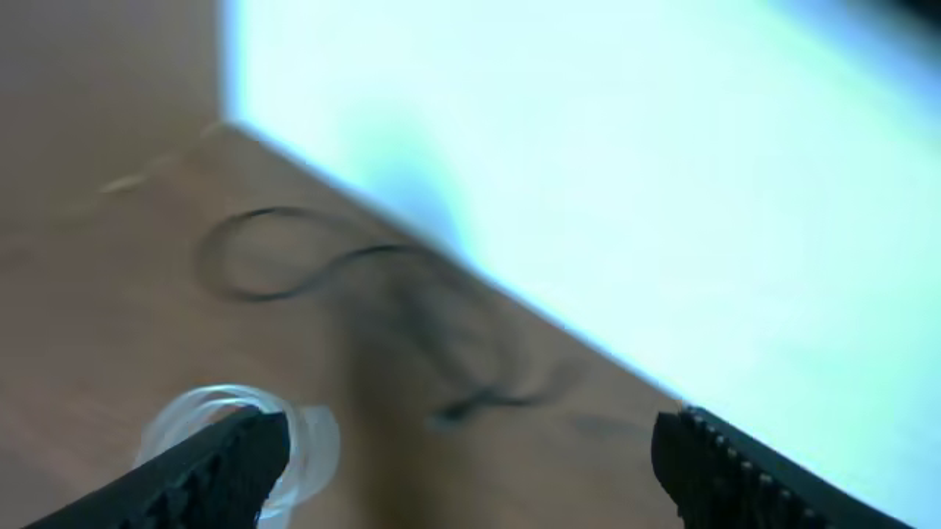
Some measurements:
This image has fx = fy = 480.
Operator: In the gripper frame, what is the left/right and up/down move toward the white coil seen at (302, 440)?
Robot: 14.2 cm left and 23.1 cm down
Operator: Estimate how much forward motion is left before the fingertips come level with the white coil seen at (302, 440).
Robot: 21.9 cm
